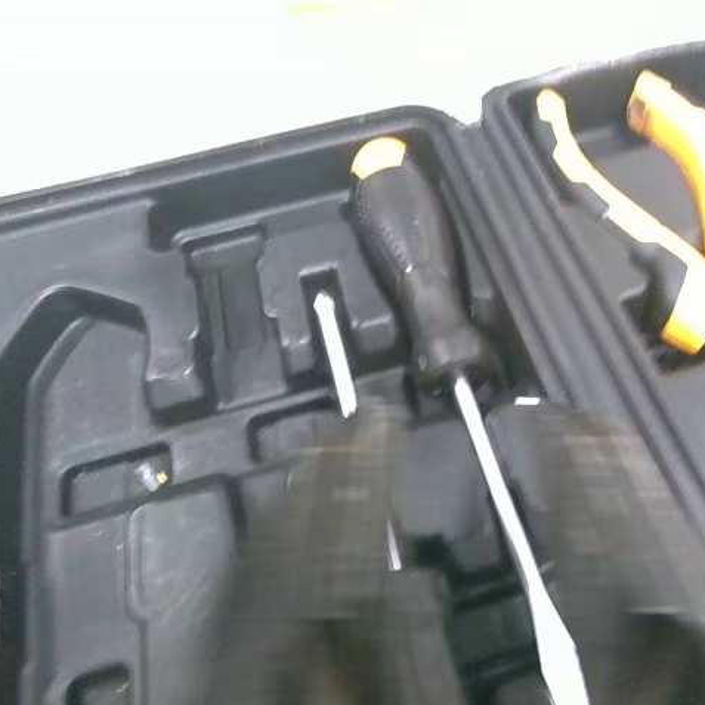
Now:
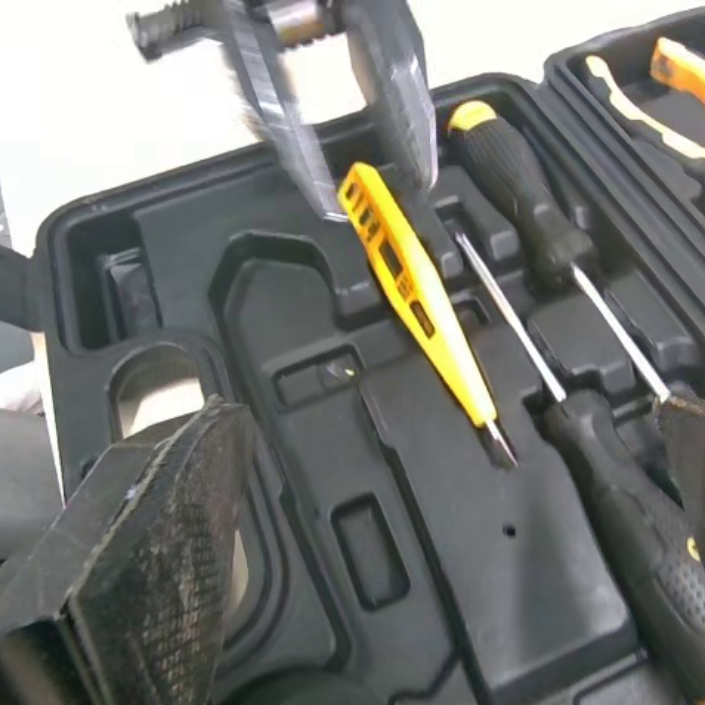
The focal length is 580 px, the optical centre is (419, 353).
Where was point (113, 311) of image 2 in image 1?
out of view
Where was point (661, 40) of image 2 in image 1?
[643, 77]
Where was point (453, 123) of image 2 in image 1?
[353, 165]
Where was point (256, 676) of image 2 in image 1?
out of view
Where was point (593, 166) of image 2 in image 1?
[507, 241]
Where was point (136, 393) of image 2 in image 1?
out of view
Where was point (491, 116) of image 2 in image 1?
[396, 162]
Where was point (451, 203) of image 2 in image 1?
[322, 271]
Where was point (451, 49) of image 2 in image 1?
[403, 68]
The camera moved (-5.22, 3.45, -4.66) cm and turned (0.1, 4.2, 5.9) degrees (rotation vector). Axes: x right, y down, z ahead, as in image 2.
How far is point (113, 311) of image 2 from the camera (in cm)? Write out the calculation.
Same point in image 1: out of view, so can't triangulate
Depth by eye ~ 20.2 cm
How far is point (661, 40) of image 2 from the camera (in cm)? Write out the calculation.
Same point in image 1: (643, 77)
Lens distortion: small
Corrected for the turn = (643, 77) rotated by (-0.1, -4.2, -5.9) degrees = (567, 66)
Parallax in x = 567 - 661 = -94 px
Pixels from centre = 567 - 419 = 148 px
Depth = (focal length * move right - pixels from centre * move ahead) / parallax = (580 * (-5.22) - 148 * (-4.66)) / (-94) = (-3027.6 - (-689.68)) / (-94) = -2337.92 / (-94) = 24.9 cm
